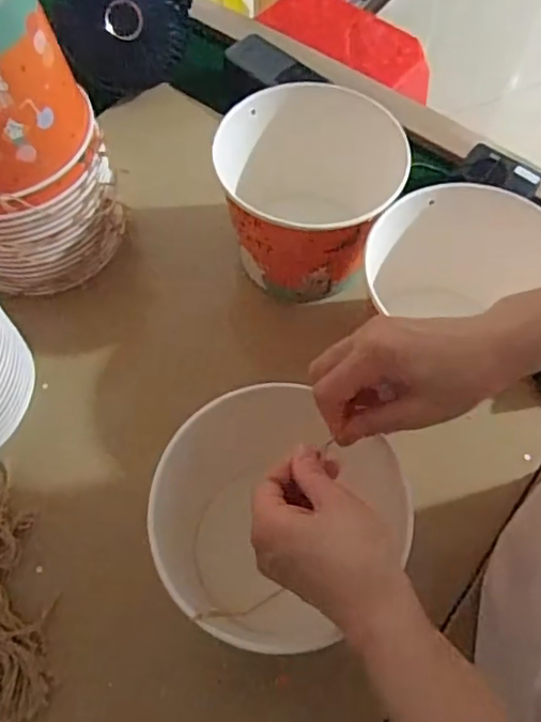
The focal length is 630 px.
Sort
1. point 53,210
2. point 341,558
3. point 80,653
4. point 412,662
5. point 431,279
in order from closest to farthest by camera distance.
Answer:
point 412,662, point 341,558, point 80,653, point 53,210, point 431,279

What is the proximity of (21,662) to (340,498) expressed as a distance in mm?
282

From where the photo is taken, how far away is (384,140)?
61.7 centimetres

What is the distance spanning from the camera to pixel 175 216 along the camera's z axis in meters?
0.671

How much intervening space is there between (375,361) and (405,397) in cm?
2.7

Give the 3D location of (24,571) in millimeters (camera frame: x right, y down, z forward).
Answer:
(-195, 165, 500)

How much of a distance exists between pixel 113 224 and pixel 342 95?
9.73 inches

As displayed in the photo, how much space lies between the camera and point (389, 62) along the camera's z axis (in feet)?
3.317

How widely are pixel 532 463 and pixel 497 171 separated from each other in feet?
0.945

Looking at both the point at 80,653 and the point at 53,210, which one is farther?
the point at 53,210

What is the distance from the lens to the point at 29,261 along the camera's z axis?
1.900ft

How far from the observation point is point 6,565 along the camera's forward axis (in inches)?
19.38

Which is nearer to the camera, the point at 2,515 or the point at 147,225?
the point at 2,515

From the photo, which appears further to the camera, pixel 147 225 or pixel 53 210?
pixel 147 225

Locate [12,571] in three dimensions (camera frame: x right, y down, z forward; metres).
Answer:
(-0.202, 0.164, 0.496)

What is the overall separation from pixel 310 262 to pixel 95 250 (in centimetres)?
21.3

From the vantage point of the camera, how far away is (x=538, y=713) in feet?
1.001

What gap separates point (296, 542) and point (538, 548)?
15.6 centimetres

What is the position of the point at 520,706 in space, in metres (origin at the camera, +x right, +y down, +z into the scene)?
(0.119, 0.164, 0.307)

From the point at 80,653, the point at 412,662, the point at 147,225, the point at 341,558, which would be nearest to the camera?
the point at 412,662

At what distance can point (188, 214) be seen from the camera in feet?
2.212

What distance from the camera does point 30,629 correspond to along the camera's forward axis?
1.542 feet

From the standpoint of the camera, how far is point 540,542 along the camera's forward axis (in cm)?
38.4
